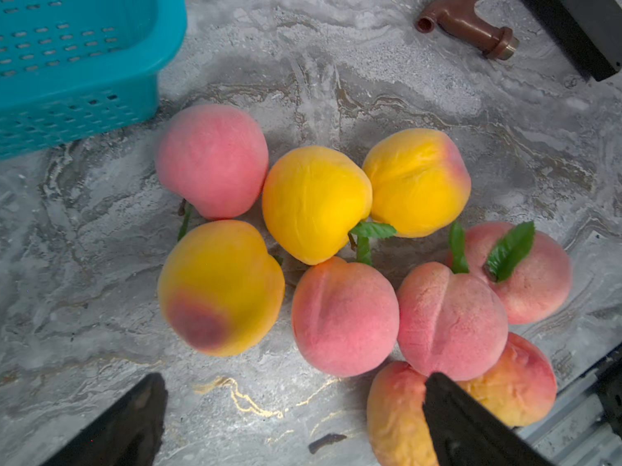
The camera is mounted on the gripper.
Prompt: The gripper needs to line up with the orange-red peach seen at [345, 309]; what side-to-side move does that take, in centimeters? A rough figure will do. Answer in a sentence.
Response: The off-center distance of the orange-red peach seen at [345, 309] from the gripper centerline is 3 centimeters to the right.

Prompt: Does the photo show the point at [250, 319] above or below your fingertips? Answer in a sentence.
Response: The point at [250, 319] appears above the fingertips in the photo.

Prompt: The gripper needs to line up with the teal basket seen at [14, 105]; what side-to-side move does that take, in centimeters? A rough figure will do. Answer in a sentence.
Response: The off-center distance of the teal basket seen at [14, 105] from the gripper centerline is 12 centimeters to the left.

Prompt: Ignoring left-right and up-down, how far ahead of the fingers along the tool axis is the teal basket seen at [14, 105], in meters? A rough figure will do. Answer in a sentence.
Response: The forward distance from the fingertips along the approach axis to the teal basket seen at [14, 105] is 0.06 meters.

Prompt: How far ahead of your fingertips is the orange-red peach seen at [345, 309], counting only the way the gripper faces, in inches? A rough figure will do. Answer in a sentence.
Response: The approach depth from the fingertips to the orange-red peach seen at [345, 309] is about 3 inches.

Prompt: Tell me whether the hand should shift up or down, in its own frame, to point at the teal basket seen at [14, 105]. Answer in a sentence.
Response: For pointing at the teal basket seen at [14, 105], the required vertical shift in gripper coordinates is up.

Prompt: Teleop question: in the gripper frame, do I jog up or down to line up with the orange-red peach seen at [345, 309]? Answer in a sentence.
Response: In gripper coordinates, the vertical direction toward the orange-red peach seen at [345, 309] is down.

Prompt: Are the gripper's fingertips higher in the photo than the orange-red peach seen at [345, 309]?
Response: No.

